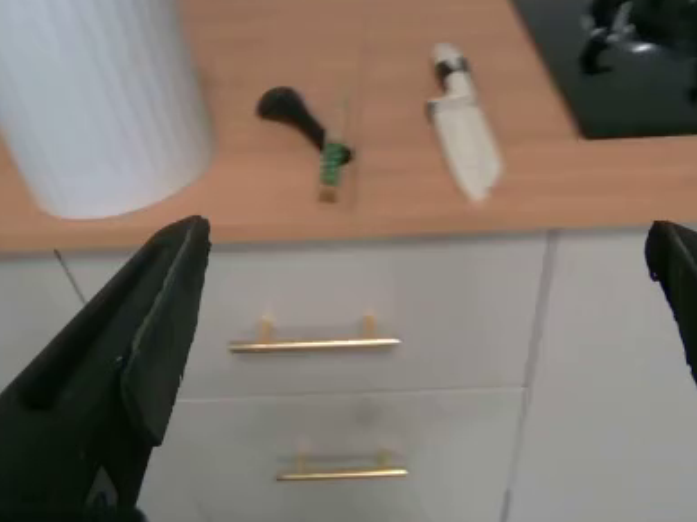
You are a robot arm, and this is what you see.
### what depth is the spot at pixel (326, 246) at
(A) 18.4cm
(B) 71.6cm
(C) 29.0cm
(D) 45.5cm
(D)

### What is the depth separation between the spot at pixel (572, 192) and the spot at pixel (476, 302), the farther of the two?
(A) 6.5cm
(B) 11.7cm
(A)

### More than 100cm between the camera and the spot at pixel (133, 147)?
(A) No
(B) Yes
(A)

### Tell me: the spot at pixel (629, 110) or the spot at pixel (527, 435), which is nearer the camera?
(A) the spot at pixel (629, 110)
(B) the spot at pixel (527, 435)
(A)

